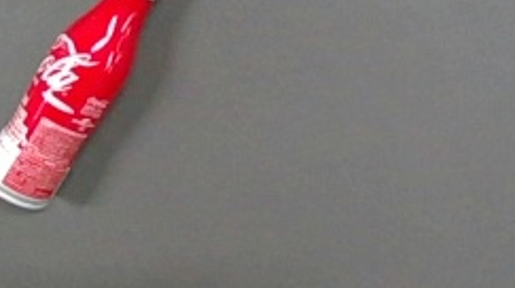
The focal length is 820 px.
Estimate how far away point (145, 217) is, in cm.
59.5
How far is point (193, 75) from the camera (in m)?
0.577
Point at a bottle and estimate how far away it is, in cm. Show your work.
Location: (79, 79)
Opposite edges: (45, 59), (111, 101)
Size in the image = √((111 - 45)² + (101 - 59)²) = 78 px
True size ≈ 5.0 cm
Depth = focal length × true size / size in the image = 820 × 5.0 / 78 = 52.6 cm
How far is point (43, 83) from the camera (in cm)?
53.1
